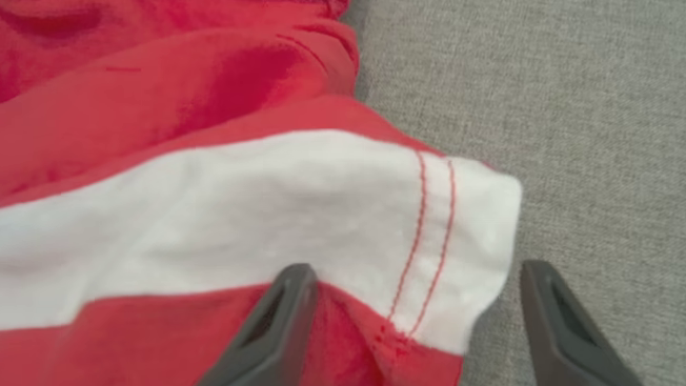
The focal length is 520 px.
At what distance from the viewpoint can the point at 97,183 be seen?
0.384 feet

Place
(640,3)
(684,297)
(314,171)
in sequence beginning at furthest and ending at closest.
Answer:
(640,3), (684,297), (314,171)

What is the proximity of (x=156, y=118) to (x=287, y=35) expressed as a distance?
39 millimetres

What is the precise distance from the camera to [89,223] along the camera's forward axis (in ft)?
0.376

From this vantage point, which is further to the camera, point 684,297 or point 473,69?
point 473,69

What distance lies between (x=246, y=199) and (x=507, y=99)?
0.339 feet

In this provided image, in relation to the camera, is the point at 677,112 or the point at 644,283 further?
the point at 677,112

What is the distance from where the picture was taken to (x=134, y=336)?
0.099 m

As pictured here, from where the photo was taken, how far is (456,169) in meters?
0.095

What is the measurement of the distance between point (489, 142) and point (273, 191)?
87 millimetres

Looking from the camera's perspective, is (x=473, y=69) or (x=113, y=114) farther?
(x=473, y=69)

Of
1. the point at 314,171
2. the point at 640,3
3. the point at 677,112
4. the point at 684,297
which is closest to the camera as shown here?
the point at 314,171

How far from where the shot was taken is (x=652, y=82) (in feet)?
0.530

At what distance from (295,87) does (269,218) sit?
2.03 inches

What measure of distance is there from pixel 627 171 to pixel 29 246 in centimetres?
15.8

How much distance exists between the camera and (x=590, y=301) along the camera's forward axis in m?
0.133

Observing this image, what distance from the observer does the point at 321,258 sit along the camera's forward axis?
3.96 inches

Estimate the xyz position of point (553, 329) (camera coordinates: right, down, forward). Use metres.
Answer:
(0.034, 0.022, 0.081)

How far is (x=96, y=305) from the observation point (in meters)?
0.102

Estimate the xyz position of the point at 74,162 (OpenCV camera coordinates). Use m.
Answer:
(-0.064, -0.007, 0.131)

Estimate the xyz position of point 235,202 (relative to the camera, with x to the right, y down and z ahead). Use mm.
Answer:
(-20, 2, 100)

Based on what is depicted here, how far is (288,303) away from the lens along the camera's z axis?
9.2 centimetres

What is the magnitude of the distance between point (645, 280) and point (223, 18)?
146 mm
